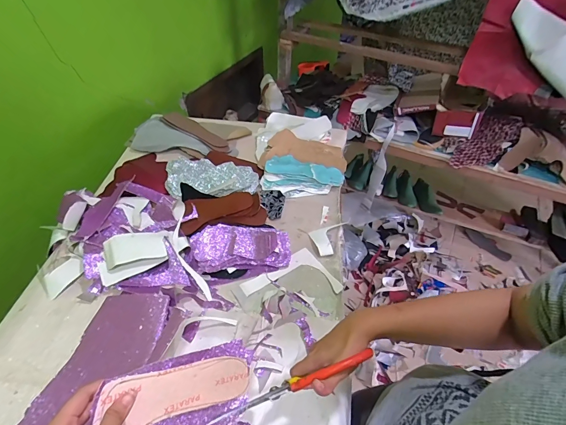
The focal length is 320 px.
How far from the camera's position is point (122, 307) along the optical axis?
57.6 cm

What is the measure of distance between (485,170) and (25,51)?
1446mm

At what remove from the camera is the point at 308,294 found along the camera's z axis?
0.628 meters

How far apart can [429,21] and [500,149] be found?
1.837 feet

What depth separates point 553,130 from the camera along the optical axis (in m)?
1.168

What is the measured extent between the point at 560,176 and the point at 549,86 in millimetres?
301

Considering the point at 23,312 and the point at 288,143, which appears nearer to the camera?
the point at 23,312

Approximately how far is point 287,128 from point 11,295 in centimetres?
101.3

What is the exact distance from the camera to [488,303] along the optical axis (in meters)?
0.398

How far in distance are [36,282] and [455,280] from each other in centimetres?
156.1

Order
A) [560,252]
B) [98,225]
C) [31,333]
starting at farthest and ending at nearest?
[560,252], [98,225], [31,333]

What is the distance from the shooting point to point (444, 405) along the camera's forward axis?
371 millimetres

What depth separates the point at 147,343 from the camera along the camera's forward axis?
50.5cm

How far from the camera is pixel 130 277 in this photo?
0.618 meters

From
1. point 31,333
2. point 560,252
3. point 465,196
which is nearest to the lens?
point 31,333

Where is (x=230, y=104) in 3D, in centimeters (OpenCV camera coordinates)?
(-31.2, -64.0, 191.7)

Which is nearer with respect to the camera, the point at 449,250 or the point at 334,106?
the point at 334,106

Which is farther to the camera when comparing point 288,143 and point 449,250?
point 449,250

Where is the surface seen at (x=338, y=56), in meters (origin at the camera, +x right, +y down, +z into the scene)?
(0.233, -0.653, 1.346)

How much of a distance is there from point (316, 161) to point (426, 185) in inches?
35.32

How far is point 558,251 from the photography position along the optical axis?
1.260 m

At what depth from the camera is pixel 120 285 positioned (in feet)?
2.002

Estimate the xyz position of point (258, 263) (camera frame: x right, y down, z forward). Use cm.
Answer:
(-4.9, 10.2, 65.7)
